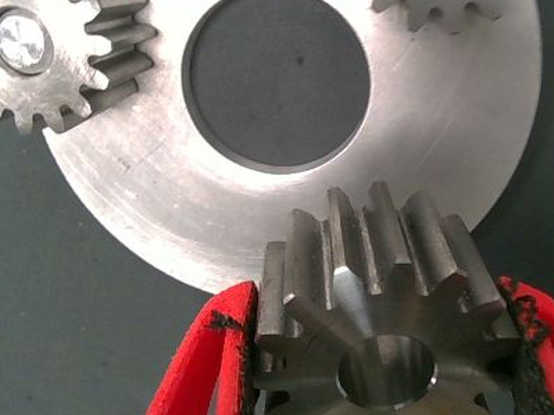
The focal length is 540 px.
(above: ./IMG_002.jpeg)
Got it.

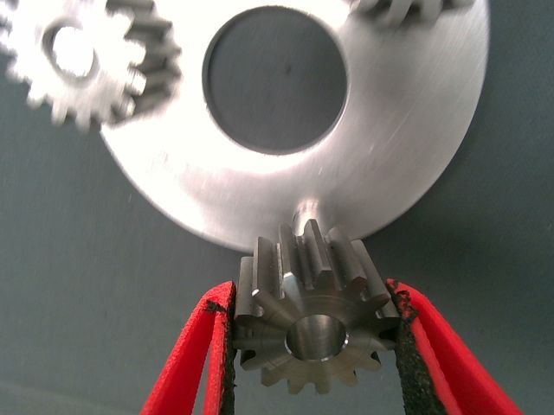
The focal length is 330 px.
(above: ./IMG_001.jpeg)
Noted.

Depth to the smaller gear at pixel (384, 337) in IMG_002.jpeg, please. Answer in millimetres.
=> Around 90 mm.
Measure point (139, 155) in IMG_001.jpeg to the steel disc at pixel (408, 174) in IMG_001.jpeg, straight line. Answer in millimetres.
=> Around 108 mm.
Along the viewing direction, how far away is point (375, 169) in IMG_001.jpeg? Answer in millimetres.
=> Around 131 mm.
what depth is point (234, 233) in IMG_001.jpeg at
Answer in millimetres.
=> Around 148 mm.
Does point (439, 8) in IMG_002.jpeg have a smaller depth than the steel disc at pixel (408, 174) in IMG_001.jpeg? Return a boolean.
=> True
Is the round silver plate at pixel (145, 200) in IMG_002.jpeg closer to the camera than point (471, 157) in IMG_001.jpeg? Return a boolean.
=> False
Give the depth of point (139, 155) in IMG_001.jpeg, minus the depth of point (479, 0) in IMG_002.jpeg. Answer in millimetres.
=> 30 mm.
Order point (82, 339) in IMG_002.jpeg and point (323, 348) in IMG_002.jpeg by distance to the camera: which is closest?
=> Point (323, 348) in IMG_002.jpeg.
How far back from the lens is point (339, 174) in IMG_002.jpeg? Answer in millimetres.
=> Around 155 mm.
